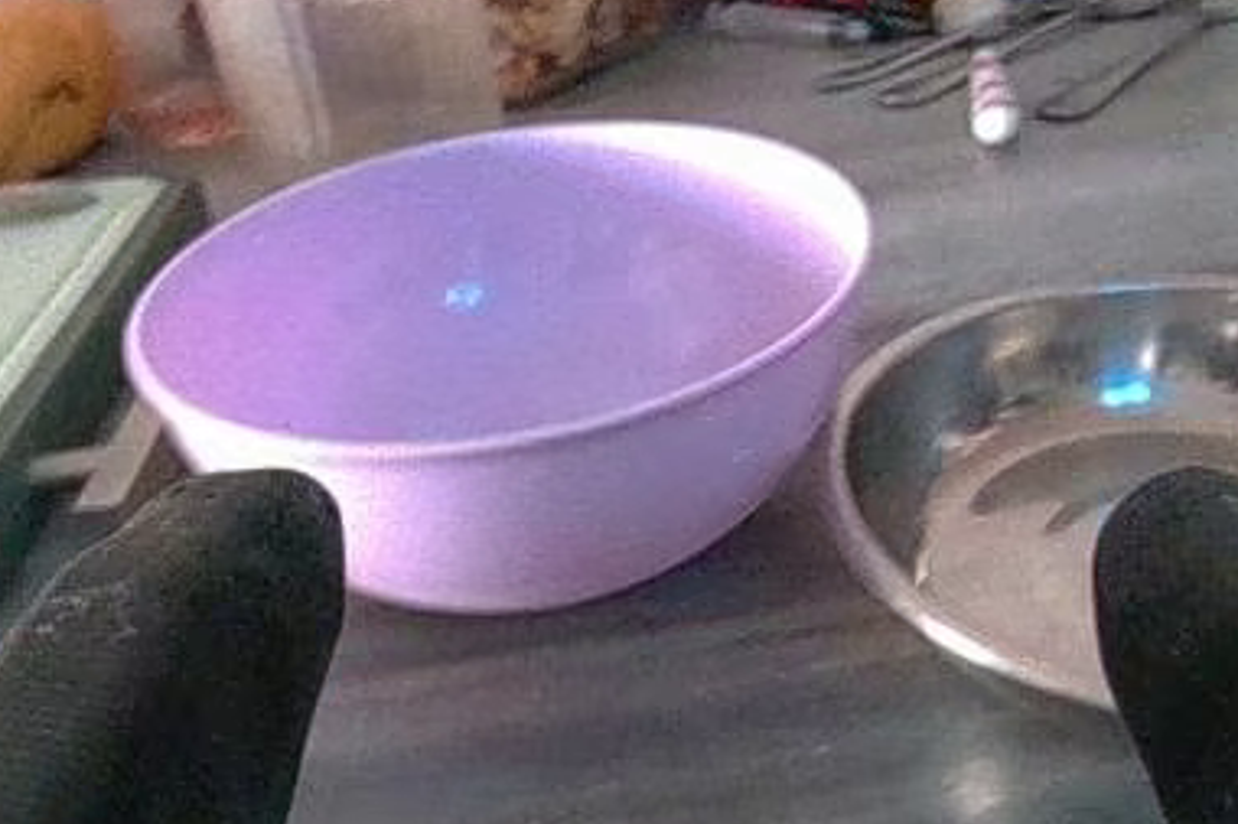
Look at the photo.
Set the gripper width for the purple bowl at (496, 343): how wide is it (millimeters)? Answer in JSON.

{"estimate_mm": 113}

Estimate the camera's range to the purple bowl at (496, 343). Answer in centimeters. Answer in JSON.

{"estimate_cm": 30.2}

